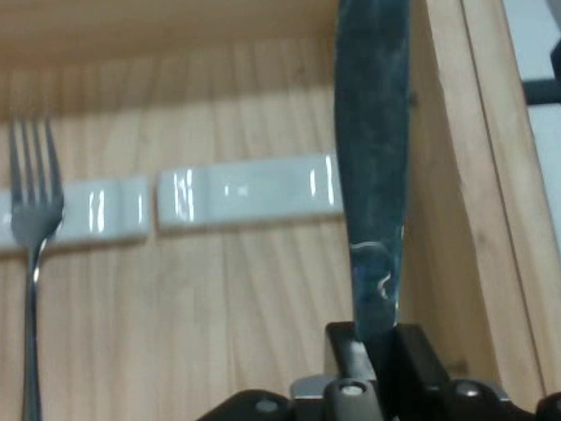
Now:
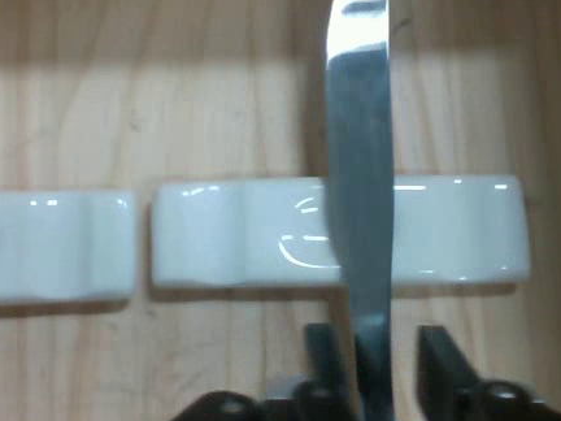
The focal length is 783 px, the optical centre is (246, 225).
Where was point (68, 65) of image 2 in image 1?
[107, 112]
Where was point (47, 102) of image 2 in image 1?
[96, 133]
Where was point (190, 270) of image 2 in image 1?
[179, 217]
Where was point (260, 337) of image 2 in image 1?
[222, 253]
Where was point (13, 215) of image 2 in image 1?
[80, 193]
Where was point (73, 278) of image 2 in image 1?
[114, 225]
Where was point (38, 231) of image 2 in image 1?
[94, 201]
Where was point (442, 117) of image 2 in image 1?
[324, 123]
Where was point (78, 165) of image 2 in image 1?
[115, 167]
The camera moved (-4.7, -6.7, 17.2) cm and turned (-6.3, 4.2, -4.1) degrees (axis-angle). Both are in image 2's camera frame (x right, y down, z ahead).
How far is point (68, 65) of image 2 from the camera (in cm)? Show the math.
Same point in image 1: (107, 112)
Lens distortion: small
Without the rotation = (107, 112) rotated by (6.3, -4.2, 4.1) degrees = (55, 8)
Parallax in y = 8 - 65 = -57 px
Pixels from centre = 8 - 225 = -217 px
Depth = (focal length × move down - pixels from centre × move ahead) / parallax = (783 × (-6.7) - (-217) × 17.2) / (-57) = (-5246.1 - (-3732.4)) / (-57) = -1513.7 / (-57) = 26.6 cm
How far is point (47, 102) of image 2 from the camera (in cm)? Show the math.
Same point in image 1: (96, 133)
Lens distortion: small
Without the rotation = (96, 133) rotated by (6.3, -4.2, 4.1) degrees = (42, 29)
Parallax in y = 29 - 102 = -73 px
Pixels from centre = 29 - 225 = -196 px
Depth = (focal length × move down - pixels from centre × move ahead) / parallax = (783 × (-6.7) - (-196) × 17.2) / (-73) = (-5246.1 - (-3371.2)) / (-73) = -1874.9 / (-73) = 25.7 cm
